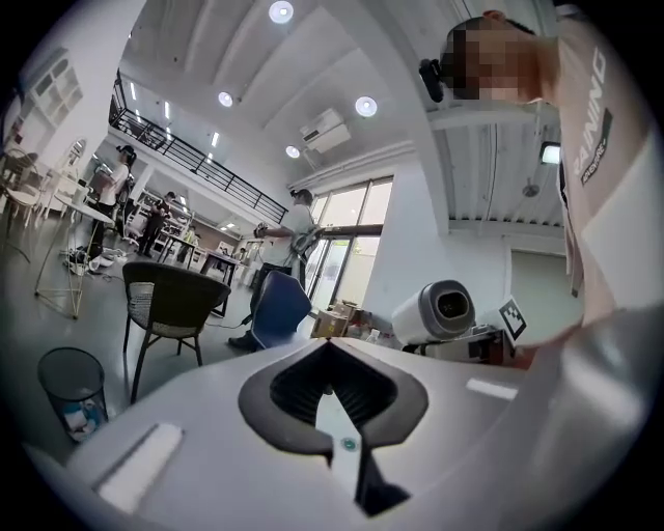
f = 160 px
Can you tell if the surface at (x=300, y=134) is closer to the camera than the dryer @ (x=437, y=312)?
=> No.
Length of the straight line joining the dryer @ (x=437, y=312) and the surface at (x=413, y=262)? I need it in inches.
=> 117.5 inches.
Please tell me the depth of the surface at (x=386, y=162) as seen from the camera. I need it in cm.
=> 402.7 centimetres.
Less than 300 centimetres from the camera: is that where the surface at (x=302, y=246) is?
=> Yes.
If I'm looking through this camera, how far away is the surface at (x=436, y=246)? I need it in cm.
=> 255.3 centimetres.
